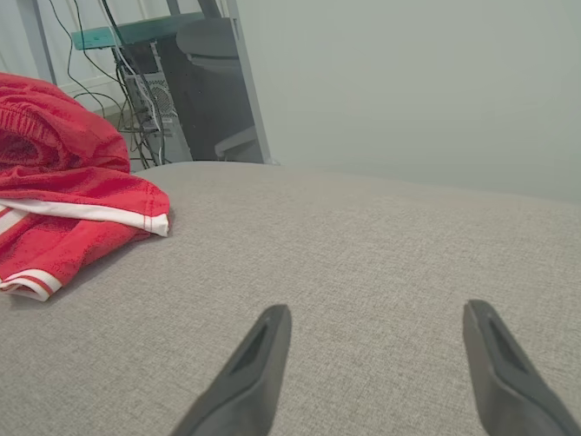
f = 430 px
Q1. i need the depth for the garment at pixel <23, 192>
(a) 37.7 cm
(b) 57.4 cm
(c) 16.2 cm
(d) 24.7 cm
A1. a

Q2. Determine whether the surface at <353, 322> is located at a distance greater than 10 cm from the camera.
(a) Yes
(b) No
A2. a

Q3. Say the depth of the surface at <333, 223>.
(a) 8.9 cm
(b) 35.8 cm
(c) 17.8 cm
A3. b

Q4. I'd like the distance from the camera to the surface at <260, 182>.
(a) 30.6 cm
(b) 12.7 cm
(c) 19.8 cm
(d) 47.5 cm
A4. d

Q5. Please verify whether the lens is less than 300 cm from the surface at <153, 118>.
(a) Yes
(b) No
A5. a

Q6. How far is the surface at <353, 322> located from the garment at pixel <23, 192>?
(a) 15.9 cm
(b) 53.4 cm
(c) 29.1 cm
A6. c

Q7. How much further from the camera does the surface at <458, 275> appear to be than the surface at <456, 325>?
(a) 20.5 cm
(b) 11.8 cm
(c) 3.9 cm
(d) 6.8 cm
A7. c

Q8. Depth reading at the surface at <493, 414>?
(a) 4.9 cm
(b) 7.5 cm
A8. b

